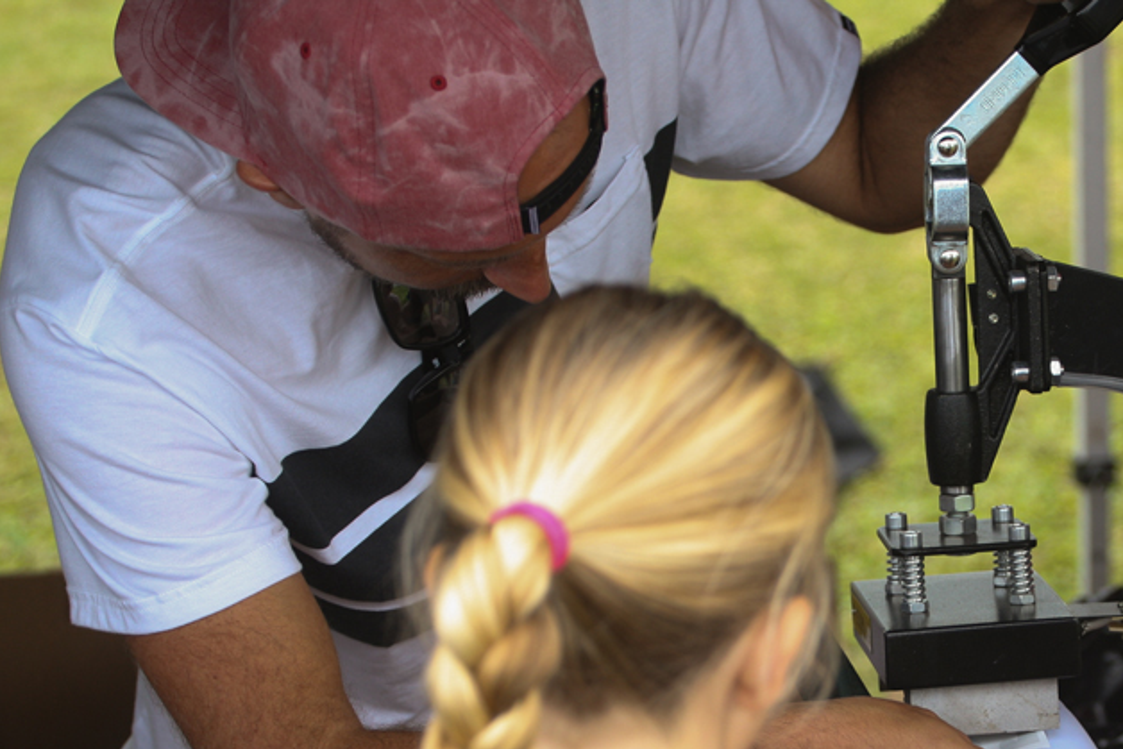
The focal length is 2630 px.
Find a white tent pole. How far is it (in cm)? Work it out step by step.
Position in the image: (1093, 258)
Opposite edges: (1093, 49), (1093, 592)
Span in the image = 592 - 49 = 543 px
Real span: about 65.1 cm
Depth = focal length * real span / span in the image = 2630 * 65.1 / 543 = 315.3 cm
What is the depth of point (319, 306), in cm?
167.0
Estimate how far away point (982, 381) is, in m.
1.560
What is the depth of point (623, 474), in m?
1.161
